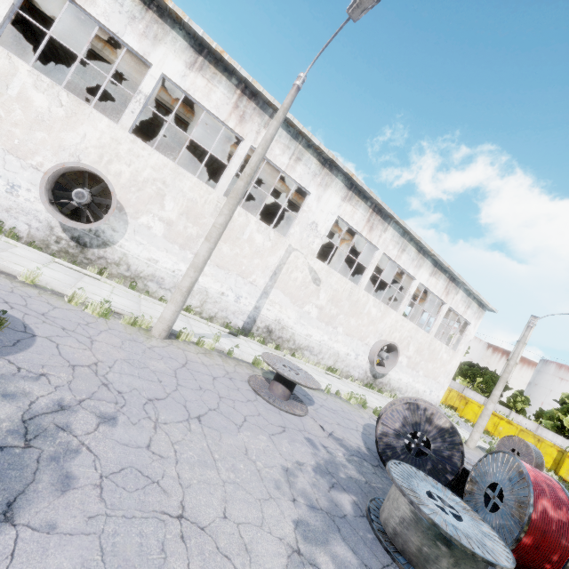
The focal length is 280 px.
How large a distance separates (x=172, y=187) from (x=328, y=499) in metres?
11.6

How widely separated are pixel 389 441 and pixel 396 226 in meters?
13.1

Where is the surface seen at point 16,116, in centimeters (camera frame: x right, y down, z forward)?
(-876, -548, 930)

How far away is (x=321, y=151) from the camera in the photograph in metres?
14.0

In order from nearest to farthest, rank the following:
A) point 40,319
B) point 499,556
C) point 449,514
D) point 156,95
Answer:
point 499,556
point 449,514
point 40,319
point 156,95

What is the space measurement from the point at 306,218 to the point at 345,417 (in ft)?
30.7

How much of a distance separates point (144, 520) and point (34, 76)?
13048 mm

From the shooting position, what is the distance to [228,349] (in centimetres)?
1016

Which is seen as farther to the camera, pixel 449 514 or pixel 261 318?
pixel 261 318

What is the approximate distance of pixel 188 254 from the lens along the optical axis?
40.9 ft

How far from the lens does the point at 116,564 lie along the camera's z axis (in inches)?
98.7

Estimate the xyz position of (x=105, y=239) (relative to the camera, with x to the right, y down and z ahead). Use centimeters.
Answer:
(-695, -174, 1103)

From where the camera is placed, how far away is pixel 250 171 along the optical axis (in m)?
8.44

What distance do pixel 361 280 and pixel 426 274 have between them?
550cm

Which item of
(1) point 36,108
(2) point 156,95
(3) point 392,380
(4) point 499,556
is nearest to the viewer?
(4) point 499,556

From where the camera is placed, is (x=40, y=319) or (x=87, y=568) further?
(x=40, y=319)

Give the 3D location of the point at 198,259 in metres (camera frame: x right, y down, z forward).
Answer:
(-2.49, -0.74, 8.27)

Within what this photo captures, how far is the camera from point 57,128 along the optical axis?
32.1 ft

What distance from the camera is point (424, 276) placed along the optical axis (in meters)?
19.4

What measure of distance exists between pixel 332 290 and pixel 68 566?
48.4 ft

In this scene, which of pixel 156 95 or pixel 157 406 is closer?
pixel 157 406

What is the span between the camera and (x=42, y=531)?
8.06 ft

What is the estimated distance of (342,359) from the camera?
17656 mm
